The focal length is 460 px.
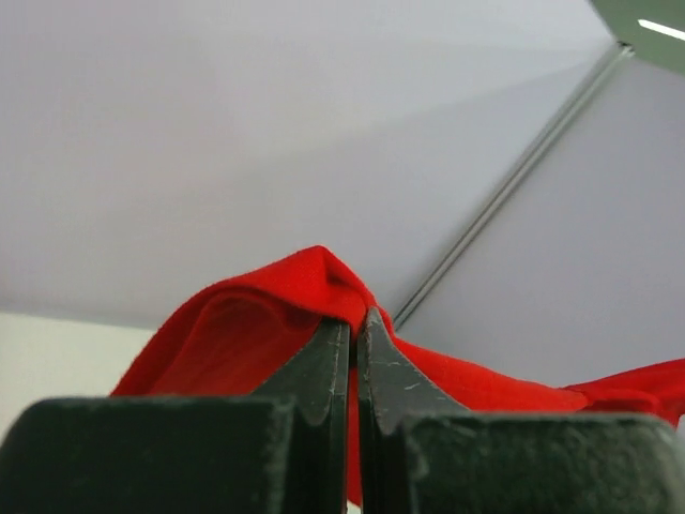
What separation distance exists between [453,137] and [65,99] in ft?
2.197

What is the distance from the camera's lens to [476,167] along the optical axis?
1.013 m

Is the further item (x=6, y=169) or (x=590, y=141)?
(x=590, y=141)

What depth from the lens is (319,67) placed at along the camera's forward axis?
0.722 metres

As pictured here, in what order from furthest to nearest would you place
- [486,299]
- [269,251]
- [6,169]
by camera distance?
[486,299], [269,251], [6,169]

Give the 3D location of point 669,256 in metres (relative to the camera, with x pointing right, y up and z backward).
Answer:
(0.606, 0.001, -0.835)

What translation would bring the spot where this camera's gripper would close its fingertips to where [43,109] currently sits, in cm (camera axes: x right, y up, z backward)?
(-39.4, 21.2, -45.7)

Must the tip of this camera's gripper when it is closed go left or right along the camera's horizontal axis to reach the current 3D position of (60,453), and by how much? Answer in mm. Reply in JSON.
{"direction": "left", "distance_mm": 23}

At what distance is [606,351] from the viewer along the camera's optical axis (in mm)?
874

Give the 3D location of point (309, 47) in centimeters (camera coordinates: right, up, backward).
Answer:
(-4.9, 31.5, -69.5)

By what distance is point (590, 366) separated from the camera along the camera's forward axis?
0.889 metres

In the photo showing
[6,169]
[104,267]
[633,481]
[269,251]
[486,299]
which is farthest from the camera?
[486,299]

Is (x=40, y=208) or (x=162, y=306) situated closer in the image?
(x=40, y=208)

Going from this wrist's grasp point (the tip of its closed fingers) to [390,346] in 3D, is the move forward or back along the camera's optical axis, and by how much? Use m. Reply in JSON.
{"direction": "back", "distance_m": 0.044}

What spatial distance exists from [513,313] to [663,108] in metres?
0.510

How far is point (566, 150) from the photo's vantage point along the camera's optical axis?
1.023 metres

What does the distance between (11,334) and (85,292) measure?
0.413ft

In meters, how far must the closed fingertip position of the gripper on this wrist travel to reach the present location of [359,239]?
0.855

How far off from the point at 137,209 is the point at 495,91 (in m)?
0.694

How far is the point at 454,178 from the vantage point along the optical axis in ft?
3.295

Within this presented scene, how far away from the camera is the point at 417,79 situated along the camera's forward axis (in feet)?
2.653

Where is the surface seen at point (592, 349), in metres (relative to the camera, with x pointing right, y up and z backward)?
(0.492, -0.182, -0.892)

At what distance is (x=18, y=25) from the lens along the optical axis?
54.1 cm

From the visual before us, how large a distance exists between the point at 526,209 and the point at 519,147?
0.144m

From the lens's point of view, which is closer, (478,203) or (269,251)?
(269,251)

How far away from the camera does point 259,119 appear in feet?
2.419

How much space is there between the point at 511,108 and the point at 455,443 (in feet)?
3.360
